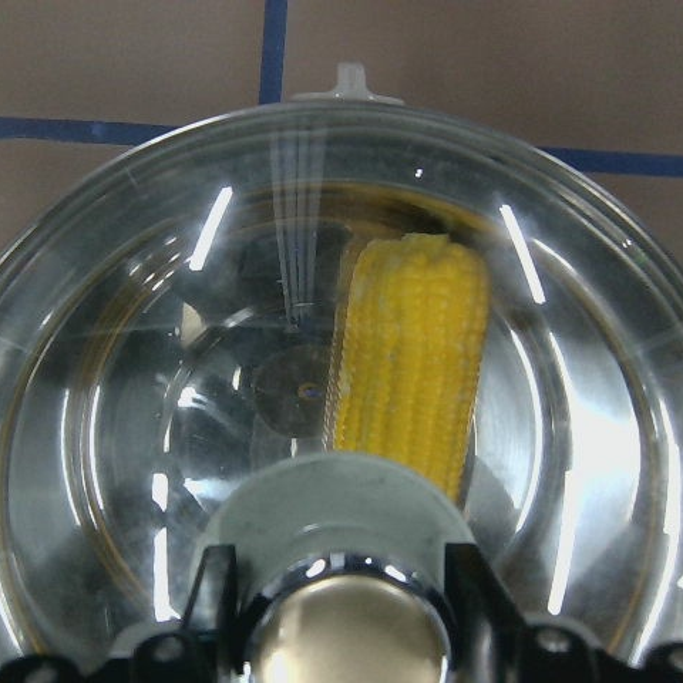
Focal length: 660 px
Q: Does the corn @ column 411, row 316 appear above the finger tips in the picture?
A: yes
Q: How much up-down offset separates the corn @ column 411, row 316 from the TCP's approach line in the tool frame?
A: up: 6.1 cm
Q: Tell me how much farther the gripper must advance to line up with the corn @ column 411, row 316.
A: 7.1 cm
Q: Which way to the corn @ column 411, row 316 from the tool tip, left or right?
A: right
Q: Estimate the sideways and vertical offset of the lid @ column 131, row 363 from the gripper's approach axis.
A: left: 7.5 cm, up: 4.1 cm
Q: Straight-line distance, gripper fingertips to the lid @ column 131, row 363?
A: 13.4 cm
